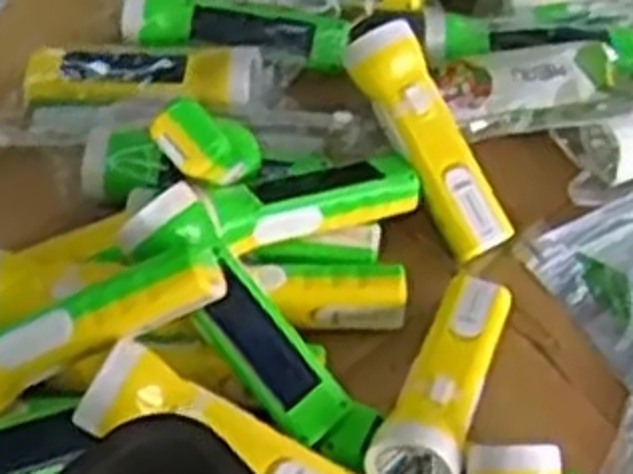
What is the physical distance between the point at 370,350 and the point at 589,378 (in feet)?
0.476

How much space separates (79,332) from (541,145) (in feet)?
1.190

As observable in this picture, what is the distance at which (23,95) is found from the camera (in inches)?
37.67

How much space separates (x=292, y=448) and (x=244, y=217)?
0.525ft

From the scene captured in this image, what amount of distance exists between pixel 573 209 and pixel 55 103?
0.378 meters

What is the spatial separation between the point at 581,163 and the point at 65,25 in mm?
408

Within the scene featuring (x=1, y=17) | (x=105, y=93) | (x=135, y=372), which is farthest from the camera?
(x=1, y=17)

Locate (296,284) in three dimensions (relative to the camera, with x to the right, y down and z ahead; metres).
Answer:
(-0.013, 0.030, 0.840)

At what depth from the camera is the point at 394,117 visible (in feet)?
2.909

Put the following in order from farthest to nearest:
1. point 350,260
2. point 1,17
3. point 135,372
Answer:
point 1,17 → point 350,260 → point 135,372

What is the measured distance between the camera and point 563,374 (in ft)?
2.778

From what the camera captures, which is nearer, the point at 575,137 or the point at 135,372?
the point at 135,372

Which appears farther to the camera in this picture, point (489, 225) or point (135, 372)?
point (489, 225)

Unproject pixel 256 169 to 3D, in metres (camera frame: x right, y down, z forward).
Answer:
(-0.040, -0.045, 0.871)

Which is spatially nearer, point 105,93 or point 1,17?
point 105,93

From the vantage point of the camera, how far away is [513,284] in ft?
2.897

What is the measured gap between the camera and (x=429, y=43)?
0.967 meters

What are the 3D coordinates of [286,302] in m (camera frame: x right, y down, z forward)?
(-0.019, 0.041, 0.836)

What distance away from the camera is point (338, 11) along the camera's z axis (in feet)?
3.263

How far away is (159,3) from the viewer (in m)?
0.991

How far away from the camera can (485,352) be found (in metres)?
0.793

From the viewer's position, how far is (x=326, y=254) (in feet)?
2.810

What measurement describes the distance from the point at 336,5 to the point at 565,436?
377 mm
